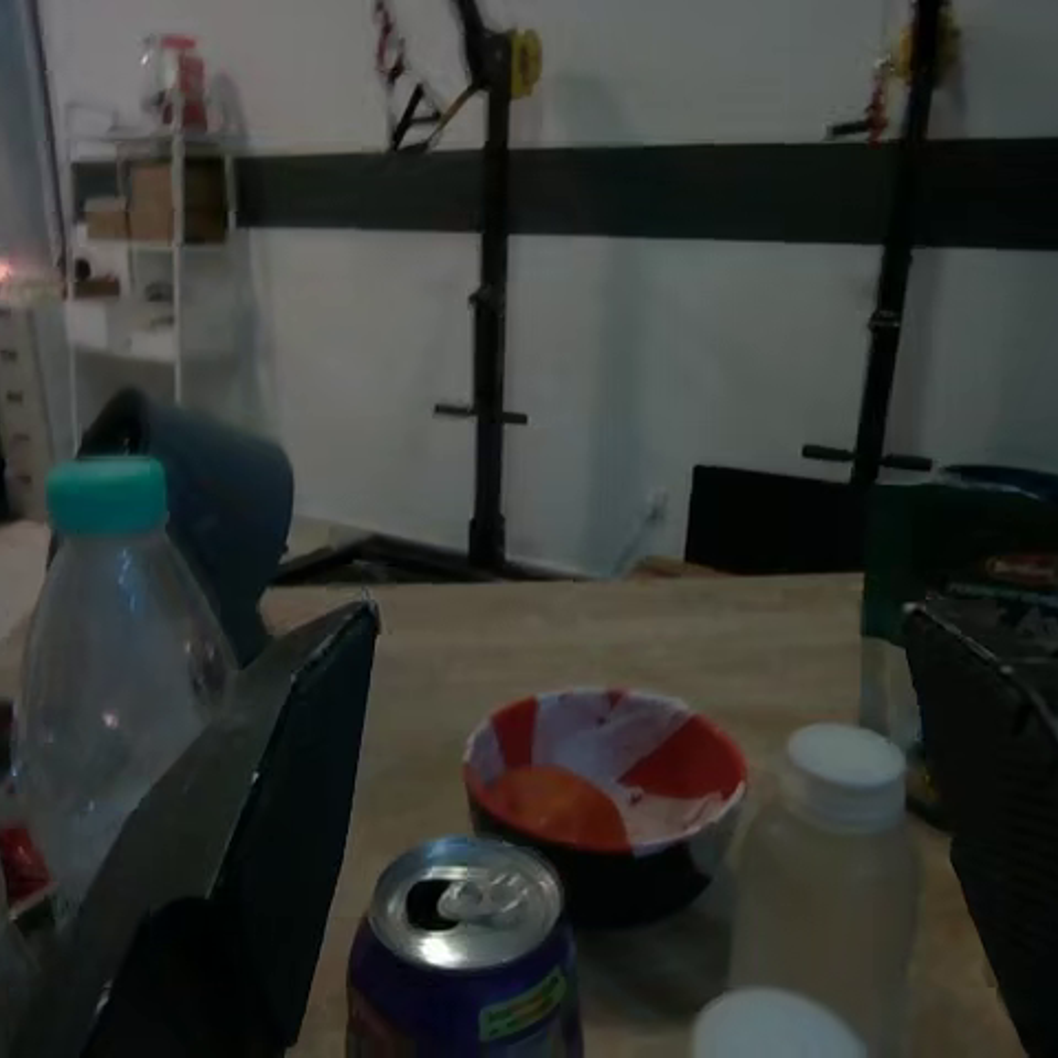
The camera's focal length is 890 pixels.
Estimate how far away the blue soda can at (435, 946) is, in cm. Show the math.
True size ~ 6.0 cm
Edge pixels: (353, 946), (574, 946)
Apparent size = 574 - 353 = 221 px
Distance from the camera = focal length * true size / apparent size = 890 * 6.0 / 221 = 24.2 cm
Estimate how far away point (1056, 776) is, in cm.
7.5
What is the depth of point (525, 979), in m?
0.230
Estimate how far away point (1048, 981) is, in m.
0.074
